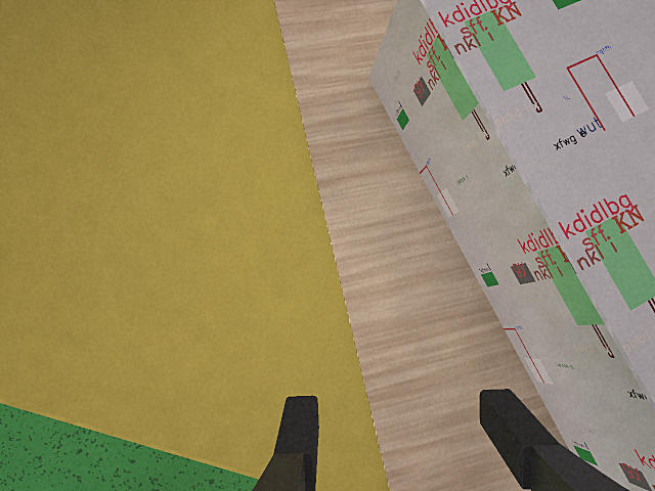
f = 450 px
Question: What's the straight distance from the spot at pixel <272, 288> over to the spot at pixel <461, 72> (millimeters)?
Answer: 110 millimeters

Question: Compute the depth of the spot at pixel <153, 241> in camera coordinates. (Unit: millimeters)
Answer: 189 millimeters

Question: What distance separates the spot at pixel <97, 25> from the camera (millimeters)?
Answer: 204 millimeters

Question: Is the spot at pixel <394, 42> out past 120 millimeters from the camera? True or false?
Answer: True

